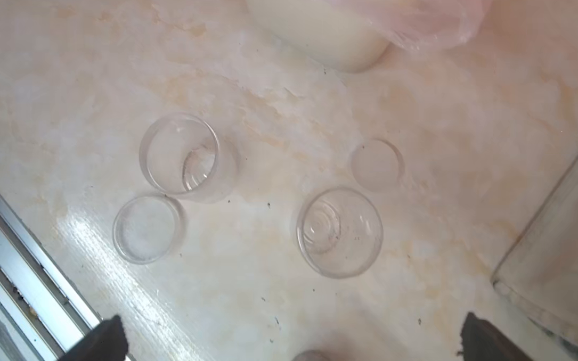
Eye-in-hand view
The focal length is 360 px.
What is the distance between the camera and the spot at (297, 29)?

~359 mm

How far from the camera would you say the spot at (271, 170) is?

~404 mm

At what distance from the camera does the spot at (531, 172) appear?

~415 mm

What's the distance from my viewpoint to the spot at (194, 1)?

~425 mm

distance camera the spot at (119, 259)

~387 mm

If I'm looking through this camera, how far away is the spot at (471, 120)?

~420 mm

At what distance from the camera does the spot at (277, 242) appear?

~395 mm

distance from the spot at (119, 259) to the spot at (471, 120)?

~422 mm

